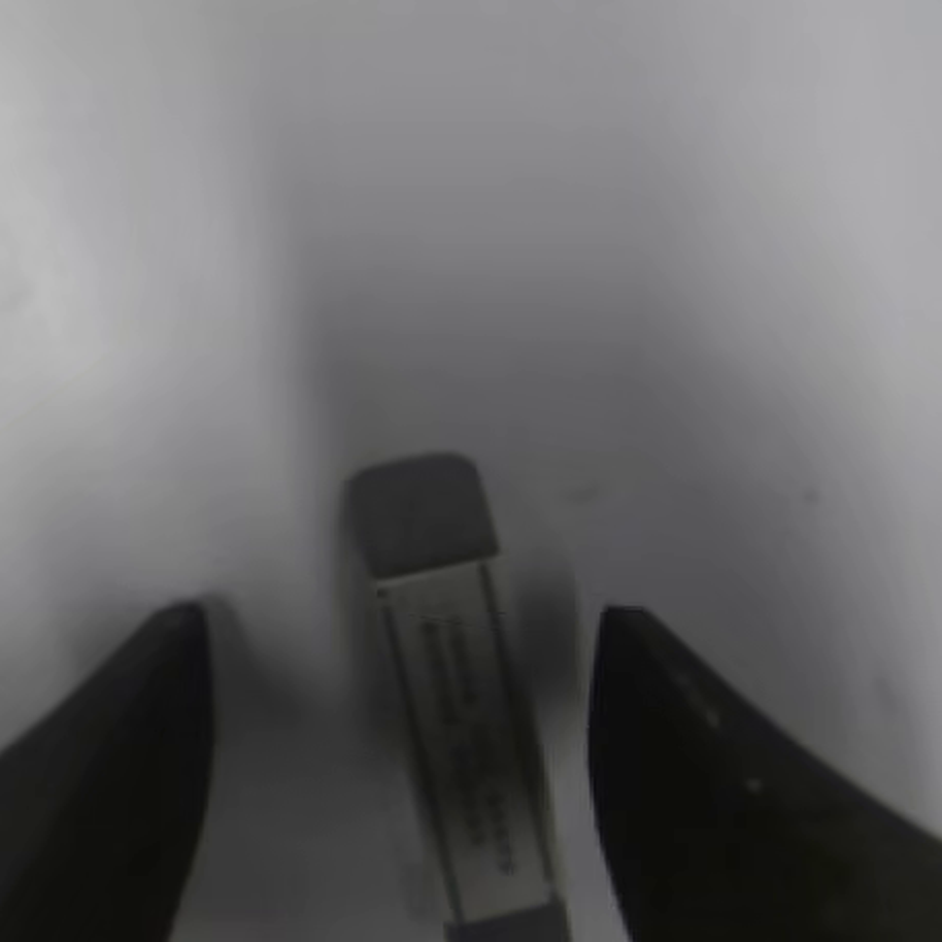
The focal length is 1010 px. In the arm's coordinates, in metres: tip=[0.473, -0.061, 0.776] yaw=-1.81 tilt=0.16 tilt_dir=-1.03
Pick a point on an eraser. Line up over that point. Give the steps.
Eraser: at (456, 736)
Spot straight below the gripper: (396, 676)
Offset right in the image ≈ 0.007 m
Offset up in the image ≈ -0.009 m
Image right, in the arm's axes = (cos(yaw), sin(yaw)) = (cos(-1.81), sin(-1.81)) = (-0.237, -0.972)
Image up, in the arm's axes = (-sin(yaw), cos(yaw)) = (0.972, -0.237)
Move = offset right × image right + offset up × image up = 0.007 × (-0.237, -0.972) + (-0.009) × (0.972, -0.237) = (-0.010, -0.005) m
Target = tip + move = (0.473, -0.061) + (-0.010, -0.005) = (0.463, -0.066) m
Length of the move = √((-0.010)² + (-0.005)²) = 0.011 m
Already lined up (within 0.02 m)? 0.011 < 0.02, so yes
